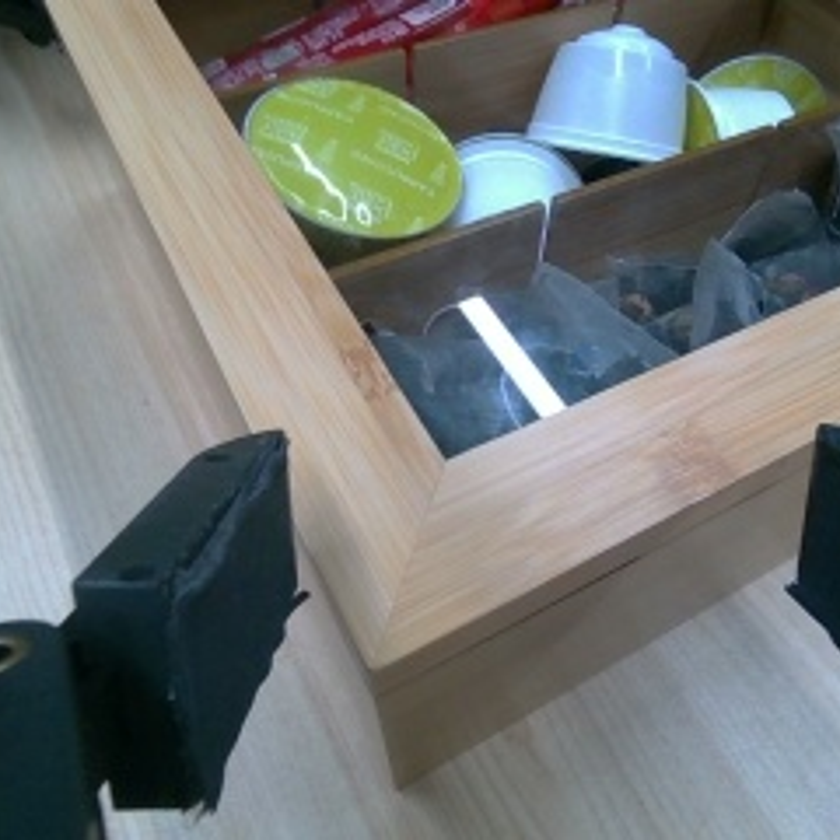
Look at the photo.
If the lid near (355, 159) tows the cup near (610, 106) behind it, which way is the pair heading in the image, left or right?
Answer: left
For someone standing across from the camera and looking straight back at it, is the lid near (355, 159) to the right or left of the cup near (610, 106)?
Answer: right
